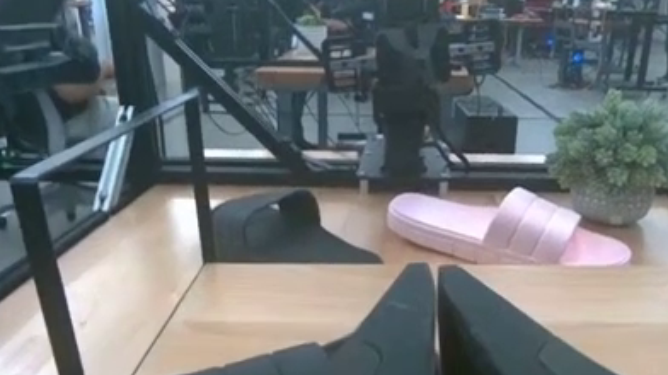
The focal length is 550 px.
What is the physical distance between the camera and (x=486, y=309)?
7.7 centimetres

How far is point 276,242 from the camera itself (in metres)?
0.530

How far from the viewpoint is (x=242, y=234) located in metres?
0.517

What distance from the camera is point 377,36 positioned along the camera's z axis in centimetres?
58.4

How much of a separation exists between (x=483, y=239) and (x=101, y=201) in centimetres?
48.5

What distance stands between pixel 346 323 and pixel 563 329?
14.3 centimetres

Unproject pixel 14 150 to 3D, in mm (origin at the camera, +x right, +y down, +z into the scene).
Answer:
(-463, -53, 842)

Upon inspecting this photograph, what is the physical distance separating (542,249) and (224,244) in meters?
0.302

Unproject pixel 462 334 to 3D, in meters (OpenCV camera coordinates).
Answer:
(0.019, 0.022, 0.078)

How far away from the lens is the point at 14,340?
1.456ft

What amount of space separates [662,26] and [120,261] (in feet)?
13.370

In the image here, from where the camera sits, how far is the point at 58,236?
0.631m

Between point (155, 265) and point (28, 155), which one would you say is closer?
point (155, 265)

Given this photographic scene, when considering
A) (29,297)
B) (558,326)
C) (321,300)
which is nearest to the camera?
(558,326)

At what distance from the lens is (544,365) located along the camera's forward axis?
0.198 feet

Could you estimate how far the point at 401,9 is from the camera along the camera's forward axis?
1.940 ft

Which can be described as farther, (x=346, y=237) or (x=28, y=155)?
(x=28, y=155)

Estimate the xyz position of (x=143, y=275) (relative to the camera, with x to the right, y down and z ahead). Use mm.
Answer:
(-181, 85, 542)

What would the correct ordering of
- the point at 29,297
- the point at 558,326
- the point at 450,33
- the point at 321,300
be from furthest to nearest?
the point at 450,33
the point at 29,297
the point at 321,300
the point at 558,326

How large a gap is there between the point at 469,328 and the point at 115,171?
0.743m

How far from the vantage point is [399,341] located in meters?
0.068

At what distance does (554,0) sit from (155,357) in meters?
3.949

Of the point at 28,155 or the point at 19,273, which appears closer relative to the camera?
the point at 19,273
